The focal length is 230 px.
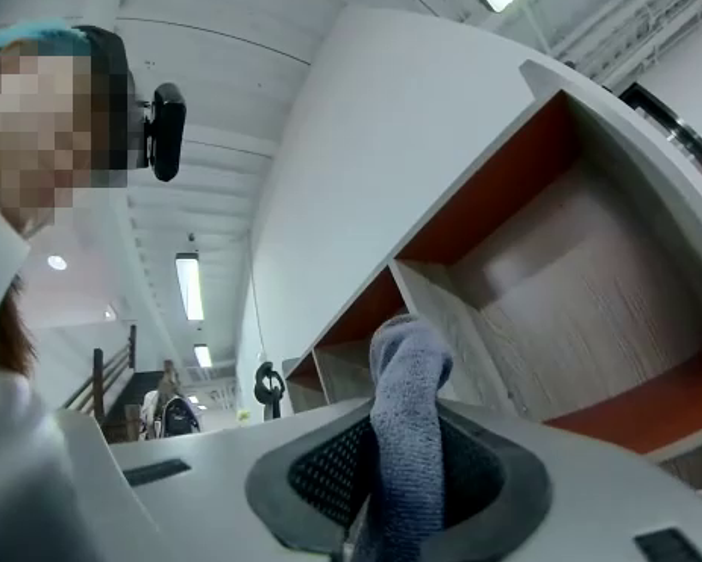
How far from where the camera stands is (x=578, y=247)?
18.9cm

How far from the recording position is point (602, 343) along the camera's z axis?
0.16m

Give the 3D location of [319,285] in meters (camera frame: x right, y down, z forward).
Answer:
(-0.109, 0.015, 0.793)

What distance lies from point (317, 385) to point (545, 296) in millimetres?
691

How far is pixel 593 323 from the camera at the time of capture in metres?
0.17

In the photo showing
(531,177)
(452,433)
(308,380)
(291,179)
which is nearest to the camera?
(452,433)

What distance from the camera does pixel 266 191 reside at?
1.66 meters

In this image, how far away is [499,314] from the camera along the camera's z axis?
285 millimetres

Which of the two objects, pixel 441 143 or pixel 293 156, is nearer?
pixel 441 143

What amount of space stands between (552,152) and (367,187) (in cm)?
43.5

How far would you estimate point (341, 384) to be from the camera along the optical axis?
1.550 ft

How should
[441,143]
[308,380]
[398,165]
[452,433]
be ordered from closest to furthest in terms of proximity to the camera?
[452,433], [441,143], [398,165], [308,380]

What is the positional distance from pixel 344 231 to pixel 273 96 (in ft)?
4.52

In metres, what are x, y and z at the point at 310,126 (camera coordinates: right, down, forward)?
(-0.216, -0.712, 0.971)

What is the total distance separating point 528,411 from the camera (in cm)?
23.2

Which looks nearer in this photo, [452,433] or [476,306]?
[452,433]

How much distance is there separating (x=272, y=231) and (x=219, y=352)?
11.355 ft

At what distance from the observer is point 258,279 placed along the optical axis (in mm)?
1735

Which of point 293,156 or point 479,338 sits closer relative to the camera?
point 479,338

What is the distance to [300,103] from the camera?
3.822 ft

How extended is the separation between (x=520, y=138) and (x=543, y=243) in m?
0.15

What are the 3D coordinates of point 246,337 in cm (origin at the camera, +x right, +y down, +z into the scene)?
(-112.1, 57.9, 237.7)

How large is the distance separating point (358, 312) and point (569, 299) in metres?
0.32
